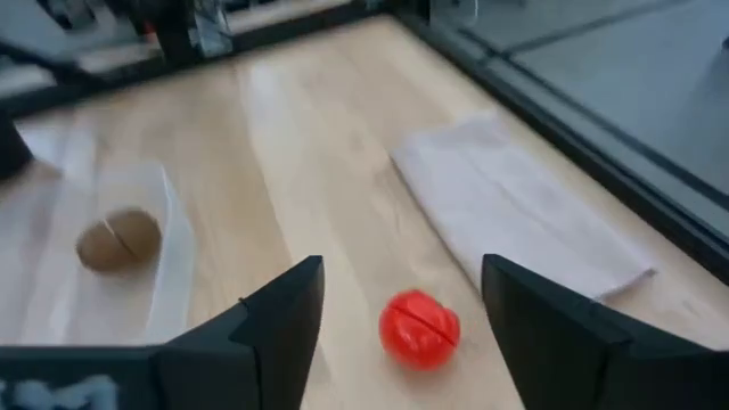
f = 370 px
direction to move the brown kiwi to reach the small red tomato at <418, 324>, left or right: right
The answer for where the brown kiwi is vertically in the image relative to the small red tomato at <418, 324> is up.
